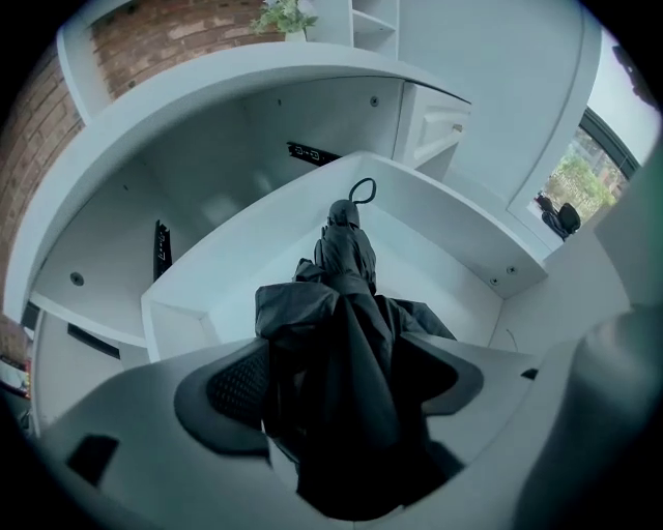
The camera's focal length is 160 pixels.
Q: Given the surface at [412, 134] and the surface at [342, 136], return the one farther from the camera.
A: I think the surface at [342, 136].
Q: Given the surface at [237, 348] and the surface at [262, 278], return the one farther from the camera.
A: I think the surface at [262, 278].
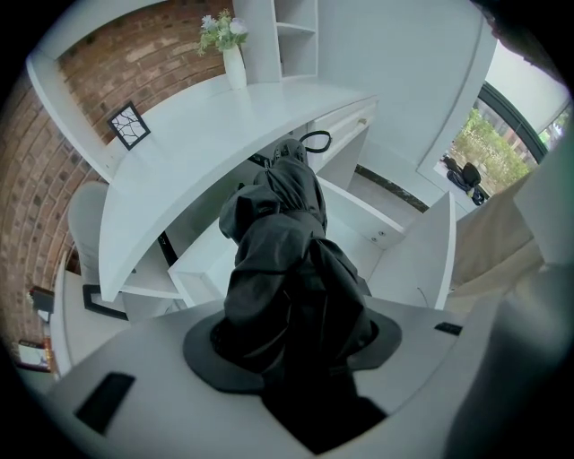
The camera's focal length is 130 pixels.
Q: Given the surface at [360, 125] and the surface at [289, 201], return the one farther from the camera.
A: I think the surface at [360, 125].
Q: Given the surface at [290, 134] and the surface at [204, 134], return the one farther from the camera.
A: I think the surface at [290, 134].
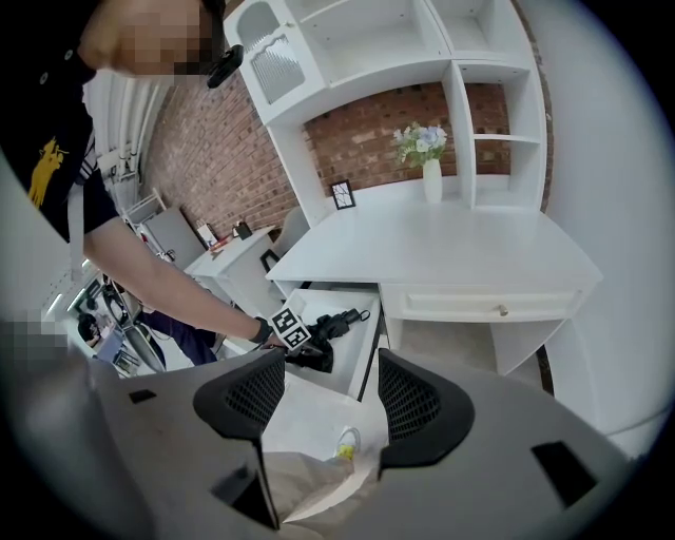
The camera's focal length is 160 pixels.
Q: Given the surface at [274, 150] and the umbrella seen at [335, 323], return the one farther from the camera.
A: I think the surface at [274, 150].
Q: Given the surface at [237, 230] and the surface at [440, 244], return the one farther from the camera.
A: I think the surface at [237, 230].
